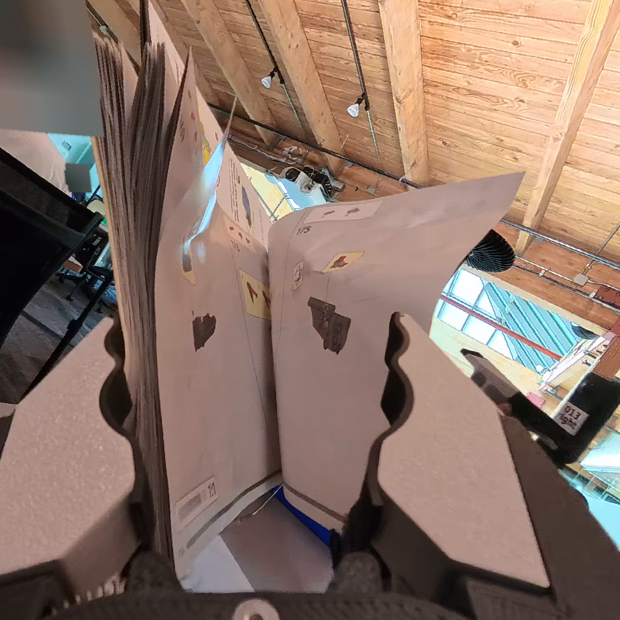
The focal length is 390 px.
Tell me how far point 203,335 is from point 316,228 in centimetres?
10.3

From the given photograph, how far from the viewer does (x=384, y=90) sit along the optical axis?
413.4 centimetres

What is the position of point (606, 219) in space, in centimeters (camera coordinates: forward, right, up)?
(391.0, 249.9, 72.8)

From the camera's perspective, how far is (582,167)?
359.0cm

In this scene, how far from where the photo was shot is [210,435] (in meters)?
0.169

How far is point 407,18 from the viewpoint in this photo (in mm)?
3161

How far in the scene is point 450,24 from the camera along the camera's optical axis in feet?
10.432

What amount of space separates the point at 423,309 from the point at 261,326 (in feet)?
0.403

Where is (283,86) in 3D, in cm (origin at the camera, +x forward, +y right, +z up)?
(504.9, -38.9, 262.5)

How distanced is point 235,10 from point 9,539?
5410 millimetres

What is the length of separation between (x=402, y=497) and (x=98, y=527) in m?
0.052

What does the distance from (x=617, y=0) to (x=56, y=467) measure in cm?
309.1

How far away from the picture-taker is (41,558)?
0.051 m

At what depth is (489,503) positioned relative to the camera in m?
0.070

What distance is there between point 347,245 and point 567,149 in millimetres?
3901

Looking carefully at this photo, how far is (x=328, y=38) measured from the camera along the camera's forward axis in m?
3.966

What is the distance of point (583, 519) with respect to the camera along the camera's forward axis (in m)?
0.069

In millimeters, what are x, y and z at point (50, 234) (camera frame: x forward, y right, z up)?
(908, -638, 181)
